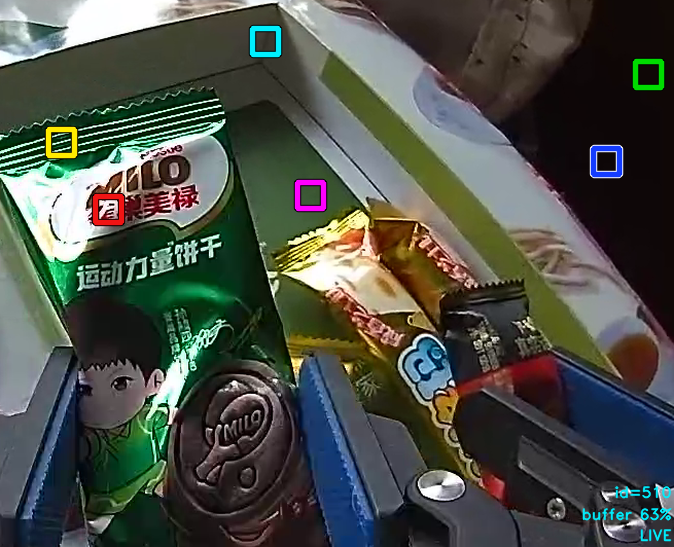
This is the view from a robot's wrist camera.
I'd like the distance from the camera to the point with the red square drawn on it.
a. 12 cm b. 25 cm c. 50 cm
a. 12 cm
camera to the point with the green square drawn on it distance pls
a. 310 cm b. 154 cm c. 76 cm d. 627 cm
c. 76 cm
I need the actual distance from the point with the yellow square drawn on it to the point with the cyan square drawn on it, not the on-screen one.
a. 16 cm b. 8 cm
a. 16 cm
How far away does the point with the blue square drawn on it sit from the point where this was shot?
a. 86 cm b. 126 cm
a. 86 cm
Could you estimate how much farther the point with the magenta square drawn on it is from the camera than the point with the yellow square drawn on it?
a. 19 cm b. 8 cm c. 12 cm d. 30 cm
c. 12 cm
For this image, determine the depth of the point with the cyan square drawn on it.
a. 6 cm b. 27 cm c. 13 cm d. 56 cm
b. 27 cm
